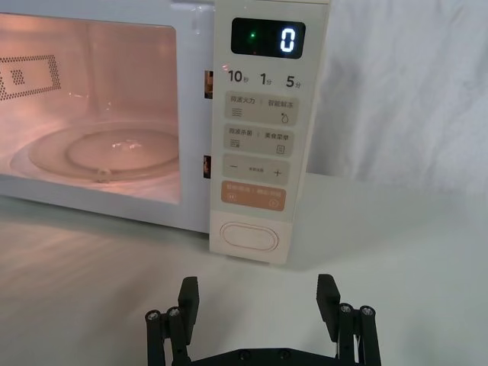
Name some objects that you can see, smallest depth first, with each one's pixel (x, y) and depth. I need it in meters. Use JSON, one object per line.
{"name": "white microwave oven", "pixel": [196, 115], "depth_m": 0.254}
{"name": "glass turntable plate", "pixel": [112, 151], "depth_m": 0.434}
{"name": "white curtain", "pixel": [404, 94], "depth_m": 0.536}

